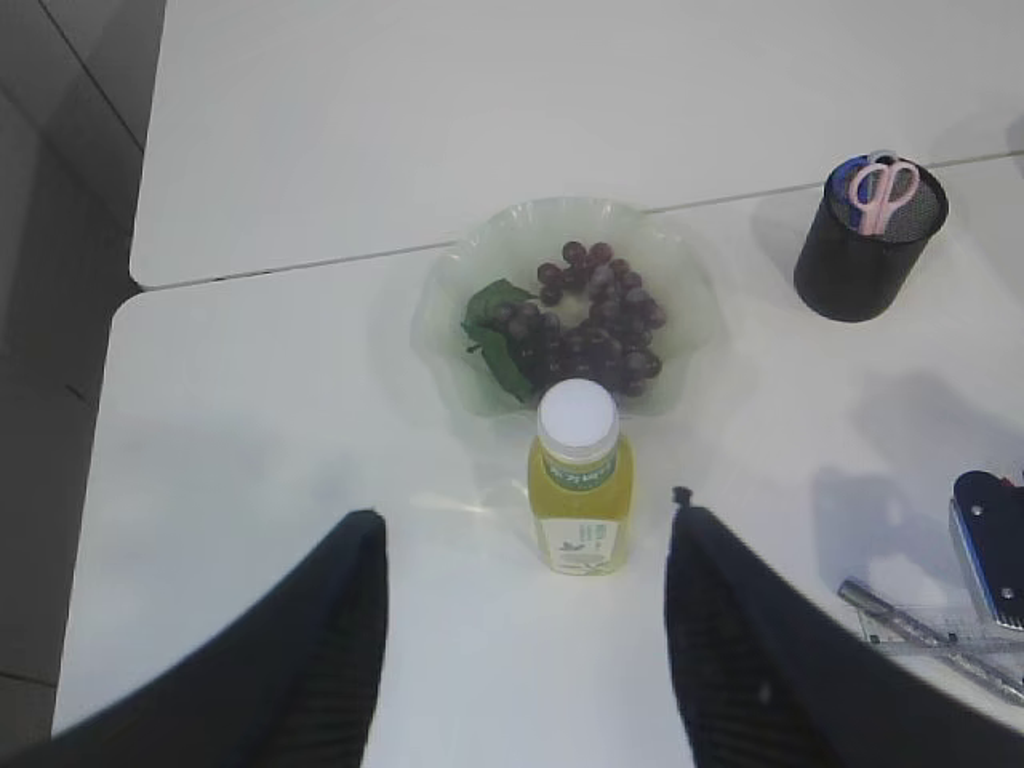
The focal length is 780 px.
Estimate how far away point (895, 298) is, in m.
0.625
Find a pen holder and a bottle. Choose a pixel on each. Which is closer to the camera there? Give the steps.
Pen holder: pixel (852, 272), depth ≈ 58.2 cm
Bottle: pixel (581, 463), depth ≈ 39.6 cm
Compare the depths: 39.6 < 58.2
Closer: bottle
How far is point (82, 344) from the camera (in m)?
1.241
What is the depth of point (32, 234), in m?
1.164
